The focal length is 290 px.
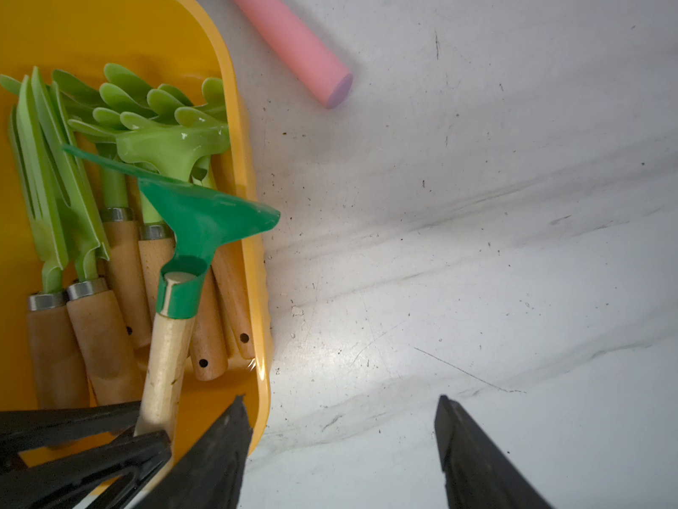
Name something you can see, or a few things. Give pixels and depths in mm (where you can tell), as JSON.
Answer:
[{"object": "rake", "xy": [204, 216], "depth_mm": 117}, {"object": "box", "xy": [258, 309]}]

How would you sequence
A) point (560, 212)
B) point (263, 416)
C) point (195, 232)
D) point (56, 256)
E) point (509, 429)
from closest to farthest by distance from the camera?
point (195, 232), point (263, 416), point (56, 256), point (560, 212), point (509, 429)

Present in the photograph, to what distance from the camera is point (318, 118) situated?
0.198m

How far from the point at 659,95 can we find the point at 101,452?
38.3 centimetres

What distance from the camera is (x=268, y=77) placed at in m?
0.195

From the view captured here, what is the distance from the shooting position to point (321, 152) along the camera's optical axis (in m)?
0.201

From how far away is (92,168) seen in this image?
18.7 centimetres

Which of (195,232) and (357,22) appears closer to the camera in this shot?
(195,232)

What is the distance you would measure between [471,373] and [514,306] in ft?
0.192

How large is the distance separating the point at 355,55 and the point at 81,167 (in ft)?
0.596

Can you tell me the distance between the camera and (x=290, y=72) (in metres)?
0.195

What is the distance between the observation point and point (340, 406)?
0.741 feet

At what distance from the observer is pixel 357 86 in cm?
19.6

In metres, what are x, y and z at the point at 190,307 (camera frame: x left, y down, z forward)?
(0.064, 0.021, 0.124)

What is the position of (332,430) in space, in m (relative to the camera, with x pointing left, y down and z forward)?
(0.005, 0.131, 0.229)

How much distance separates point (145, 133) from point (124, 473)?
0.155 meters

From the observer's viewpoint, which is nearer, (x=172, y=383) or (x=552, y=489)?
(x=172, y=383)

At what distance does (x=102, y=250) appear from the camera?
17.9cm
